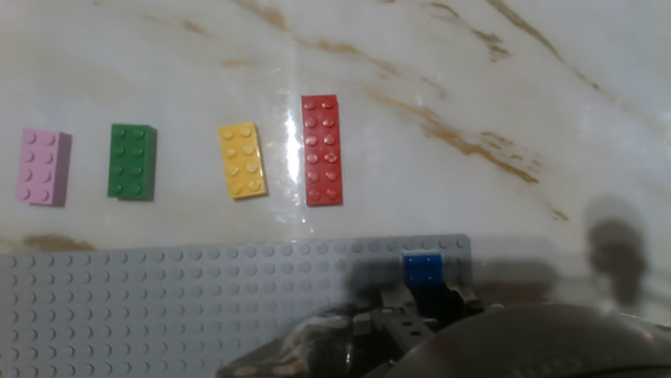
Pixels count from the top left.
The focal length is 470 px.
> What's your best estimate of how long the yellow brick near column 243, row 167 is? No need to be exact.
3 cm
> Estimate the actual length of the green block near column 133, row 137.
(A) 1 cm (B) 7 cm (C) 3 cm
C
